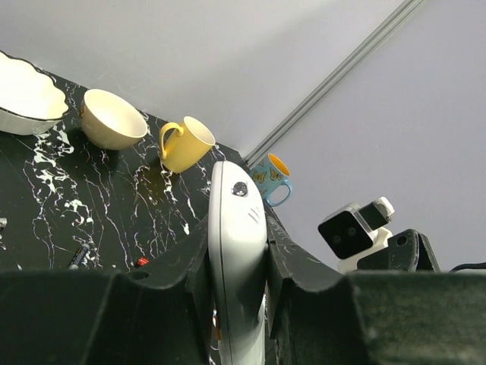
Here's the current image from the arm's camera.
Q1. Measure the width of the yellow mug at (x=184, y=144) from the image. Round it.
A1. 12 cm

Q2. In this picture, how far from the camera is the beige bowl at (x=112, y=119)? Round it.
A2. 54 cm

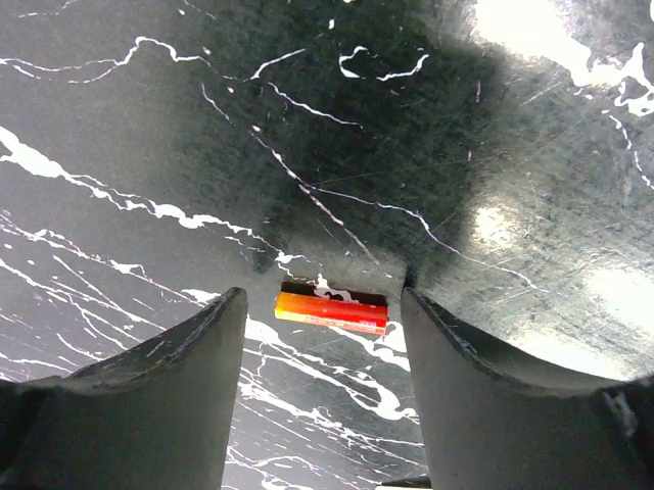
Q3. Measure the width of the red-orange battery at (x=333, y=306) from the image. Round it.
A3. 1 cm

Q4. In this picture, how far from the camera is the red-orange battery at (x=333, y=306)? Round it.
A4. 15 cm

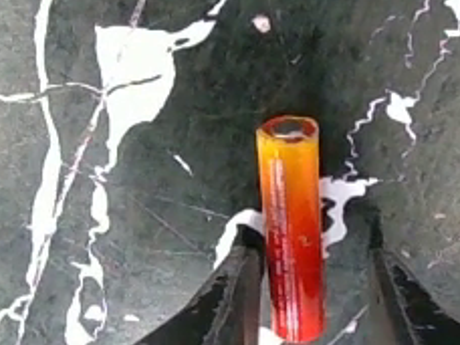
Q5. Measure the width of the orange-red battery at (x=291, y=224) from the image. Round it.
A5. 1 cm

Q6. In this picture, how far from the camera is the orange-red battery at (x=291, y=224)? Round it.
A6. 14 cm

